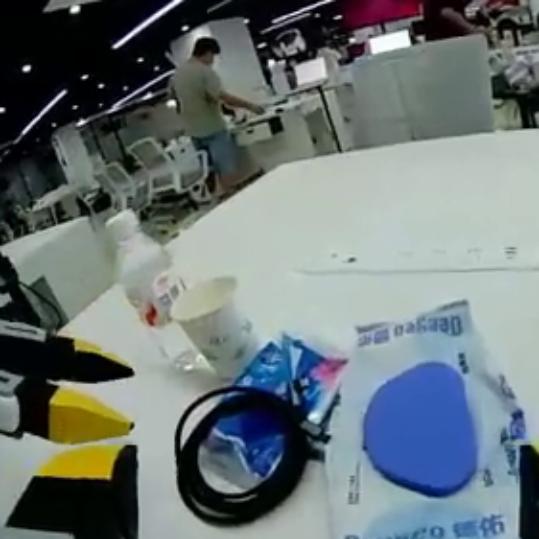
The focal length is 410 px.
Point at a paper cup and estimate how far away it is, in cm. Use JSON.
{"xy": [206, 313], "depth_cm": 34.6}
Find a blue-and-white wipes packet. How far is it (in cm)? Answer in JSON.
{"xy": [390, 530], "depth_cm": 20.3}
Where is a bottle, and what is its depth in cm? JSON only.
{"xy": [146, 279], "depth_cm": 38.2}
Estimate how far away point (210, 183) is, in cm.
369.3
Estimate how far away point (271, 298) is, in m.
0.523
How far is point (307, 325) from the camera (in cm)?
44.5
